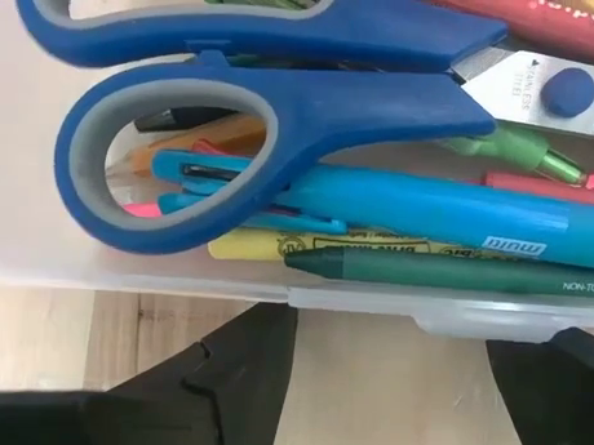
Prompt: A cursor meant for the green crayon at pixel [478, 274] was placed on the blue-handled scissors at pixel [284, 110] by mistake. Which direction, as seen in this photo, corrects it: left or right?
[A] left
[B] right
Response: B

Prompt: If the arm must grab whichever item is horizontally nearer the right edge of the image, which does it take, the blue-handled scissors at pixel [284, 110] or the green crayon at pixel [478, 274]?
[A] the blue-handled scissors
[B] the green crayon
Response: B

Prompt: Would a gripper nudging the blue pen at pixel [478, 232] straight to the image's closest side edge push it left or right?
[A] left
[B] right
Response: B

